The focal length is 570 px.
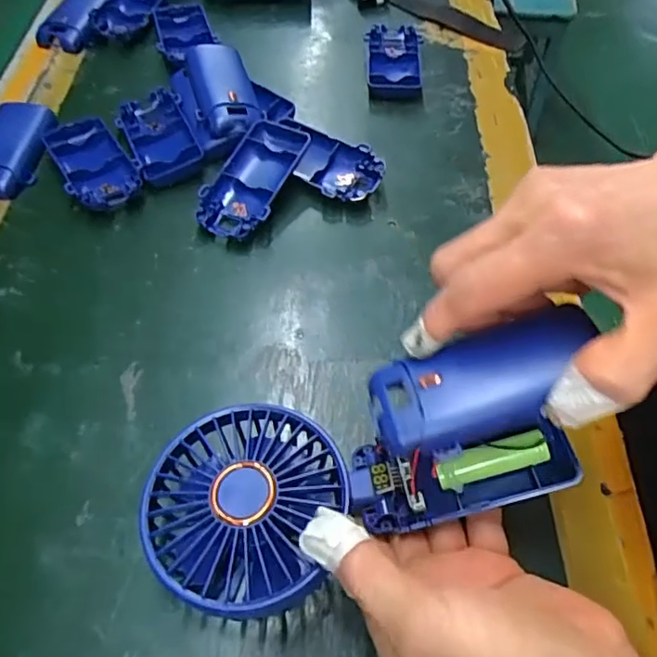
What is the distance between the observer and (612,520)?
0.908 feet

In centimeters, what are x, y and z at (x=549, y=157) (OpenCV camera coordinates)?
(64.8, -50.1, 165.9)

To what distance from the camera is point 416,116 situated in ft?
1.512

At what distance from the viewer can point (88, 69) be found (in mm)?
495

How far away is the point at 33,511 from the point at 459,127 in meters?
0.393

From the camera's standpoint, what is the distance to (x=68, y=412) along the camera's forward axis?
303 millimetres

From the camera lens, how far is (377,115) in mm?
465

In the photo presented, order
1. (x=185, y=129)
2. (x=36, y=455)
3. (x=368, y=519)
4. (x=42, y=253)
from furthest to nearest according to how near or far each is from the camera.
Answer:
1. (x=185, y=129)
2. (x=42, y=253)
3. (x=36, y=455)
4. (x=368, y=519)

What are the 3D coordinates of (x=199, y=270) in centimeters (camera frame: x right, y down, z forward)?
(-8.3, -3.7, 36.2)

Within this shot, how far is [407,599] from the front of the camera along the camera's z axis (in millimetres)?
188

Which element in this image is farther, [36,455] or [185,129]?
[185,129]

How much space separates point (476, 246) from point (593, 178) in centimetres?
4.6

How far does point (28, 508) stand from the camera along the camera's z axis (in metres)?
0.271

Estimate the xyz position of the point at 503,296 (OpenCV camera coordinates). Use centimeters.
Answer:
(6.2, -1.1, 20.0)

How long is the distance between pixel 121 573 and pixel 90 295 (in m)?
0.168

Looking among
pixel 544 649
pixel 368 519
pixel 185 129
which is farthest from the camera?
pixel 185 129

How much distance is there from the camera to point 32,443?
0.291m

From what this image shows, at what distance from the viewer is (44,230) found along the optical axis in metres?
0.377

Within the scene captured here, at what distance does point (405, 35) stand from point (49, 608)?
50.6cm

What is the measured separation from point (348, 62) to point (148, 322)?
1.027ft

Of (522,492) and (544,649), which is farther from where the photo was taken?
(522,492)

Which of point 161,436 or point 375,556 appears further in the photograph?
point 161,436

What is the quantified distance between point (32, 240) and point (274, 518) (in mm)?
262
